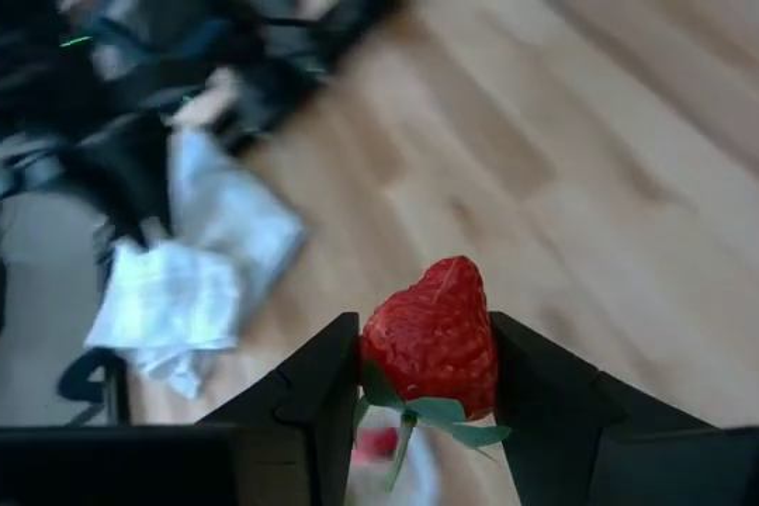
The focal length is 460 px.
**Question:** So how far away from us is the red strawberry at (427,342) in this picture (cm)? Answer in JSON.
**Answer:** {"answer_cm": 8.9}

